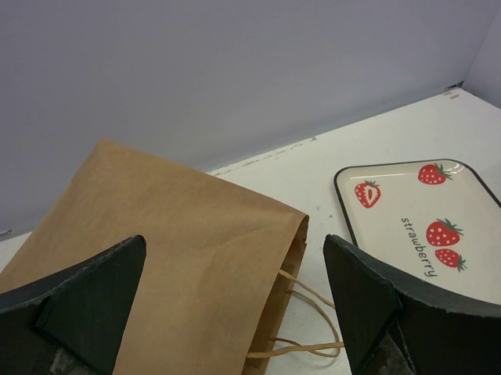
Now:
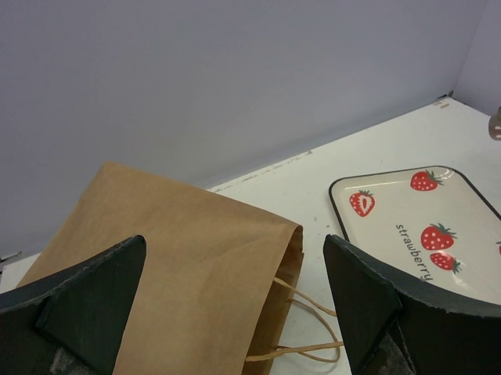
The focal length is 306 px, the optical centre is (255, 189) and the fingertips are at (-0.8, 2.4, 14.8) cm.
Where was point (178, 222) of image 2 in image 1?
[178, 207]
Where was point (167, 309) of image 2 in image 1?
[164, 299]
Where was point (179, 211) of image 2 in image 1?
[179, 195]
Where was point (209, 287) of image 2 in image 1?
[209, 277]
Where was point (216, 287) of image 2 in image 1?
[217, 277]
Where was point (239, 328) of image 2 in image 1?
[241, 322]
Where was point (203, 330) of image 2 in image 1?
[203, 322]
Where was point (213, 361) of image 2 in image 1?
[213, 356]
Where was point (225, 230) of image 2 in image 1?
[228, 217]
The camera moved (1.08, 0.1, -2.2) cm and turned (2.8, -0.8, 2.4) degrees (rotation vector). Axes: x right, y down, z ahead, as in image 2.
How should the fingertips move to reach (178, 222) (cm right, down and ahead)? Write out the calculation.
Match in image 1: (178, 207)
Lens distortion: small
Corrected for the turn = (178, 207) rotated by (-2.8, 0.8, -2.4) degrees = (183, 225)
Shift in x = 183 - 178 = 5 px, too small to triangulate
Estimated depth ≈ 37.0 cm
Right of the camera = (x - centre x) × depth / focal length = (178 - 255) × 37.0 / 306 = -9.3 cm
Down from the camera = (y - centre y) × depth / focal length = (222 - 189) × 37.0 / 306 = 4.0 cm
Offset = (right, down, depth) - fingertips = (-9.3, 4.0, 37.0) - (-0.8, 2.4, 14.8) = (-8.5, 1.6, 22.2) cm
Between the fingers? no
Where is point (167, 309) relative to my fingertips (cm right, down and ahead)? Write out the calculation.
Match in image 1: (164, 299)
Lens distortion: small
Corrected for the turn = (164, 299) rotated by (-2.8, 0.8, -2.4) degrees = (172, 319)
Shift in y = 319 - 309 = 10 px
Pixels from centre = 319 - 189 = 130 px
Depth = (focal length × move down - pixels from centre × move ahead) / shift = (306 × 0.1 - 130 × (-2.2)) / 10 = (30.6 - (-286)) / 10 = 316.6 / 10 = 31.7 cm
Right of the camera = (x - centre x) × depth / focal length = (167 - 255) × 31.7 / 306 = -9.1 cm
Down from the camera = (y - centre y) × depth / focal length = (309 - 189) × 31.7 / 306 = 12.4 cm
Offset = (right, down, depth) - fingertips = (-9.1, 12.4, 31.7) - (-0.8, 2.4, 14.8) = (-8.3, 10.0, 16.9) cm
Between the fingers? no
